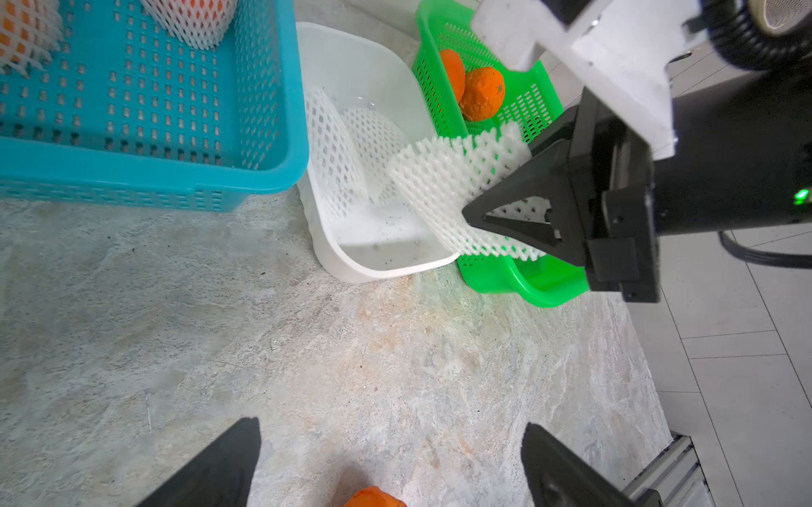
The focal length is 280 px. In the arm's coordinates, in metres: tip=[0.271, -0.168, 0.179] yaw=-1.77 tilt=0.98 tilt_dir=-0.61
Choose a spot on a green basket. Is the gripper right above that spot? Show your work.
Green basket: pixel (519, 284)
Where the gripper would land: (288, 406)
Error right in the picture ~ 0.182 m
Error up in the picture ~ 0.100 m
Picture right, in the arm's axes = (cos(yaw), sin(yaw)) = (cos(-1.77), sin(-1.77)) = (-0.198, -0.980)
Picture up, in the arm's axes = (-sin(yaw), cos(yaw)) = (0.980, -0.198)
Move = error right * picture right + error up * picture up = 0.182 * (-0.198, -0.980) + 0.100 * (0.980, -0.198) = (0.062, -0.198) m
Goal = tip + move = (0.271, -0.168) + (0.062, -0.198) = (0.333, -0.366) m
Length of the move = sqrt(0.062**2 + (-0.198)**2) = 0.207 m
Lined up (within 0.02 m)? 0.207 >= 0.02, so no
